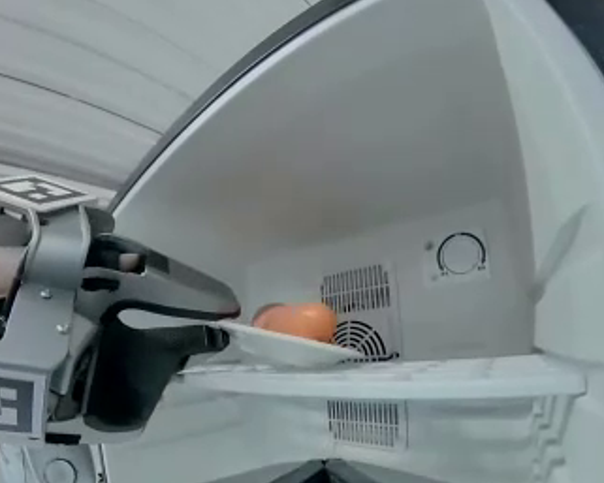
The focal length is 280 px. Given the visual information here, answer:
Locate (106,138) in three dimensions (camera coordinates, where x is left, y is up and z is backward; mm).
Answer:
(1614, 936, -2209)

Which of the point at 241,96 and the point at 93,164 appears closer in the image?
the point at 241,96

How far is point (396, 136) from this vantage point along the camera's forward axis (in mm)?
173

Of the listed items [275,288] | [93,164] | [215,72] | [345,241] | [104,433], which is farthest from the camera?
[93,164]

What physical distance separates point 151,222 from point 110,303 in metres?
0.137

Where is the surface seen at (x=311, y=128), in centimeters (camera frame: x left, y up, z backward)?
(-0.5, 6.8, -17.4)

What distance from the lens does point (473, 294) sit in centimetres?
22.3

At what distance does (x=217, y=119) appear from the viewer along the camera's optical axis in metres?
0.168

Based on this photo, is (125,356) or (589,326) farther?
(125,356)

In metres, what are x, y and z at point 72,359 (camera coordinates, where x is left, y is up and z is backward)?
(0.098, -0.043, -0.095)

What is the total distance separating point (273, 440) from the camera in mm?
318

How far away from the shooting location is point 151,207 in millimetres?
246

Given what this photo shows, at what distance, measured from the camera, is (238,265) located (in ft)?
1.276

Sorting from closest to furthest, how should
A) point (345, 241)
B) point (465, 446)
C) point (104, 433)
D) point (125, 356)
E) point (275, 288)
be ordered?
1. point (104, 433)
2. point (125, 356)
3. point (465, 446)
4. point (345, 241)
5. point (275, 288)

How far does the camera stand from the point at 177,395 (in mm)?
283

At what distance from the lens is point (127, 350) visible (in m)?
0.150

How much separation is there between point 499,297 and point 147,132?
2.646m

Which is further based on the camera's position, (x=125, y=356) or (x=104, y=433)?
(x=125, y=356)

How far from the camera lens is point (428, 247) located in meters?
0.263

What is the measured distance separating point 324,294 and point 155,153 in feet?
0.727

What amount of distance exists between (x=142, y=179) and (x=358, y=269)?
0.733ft

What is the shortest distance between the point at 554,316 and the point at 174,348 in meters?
0.211

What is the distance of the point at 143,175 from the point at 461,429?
34.4cm
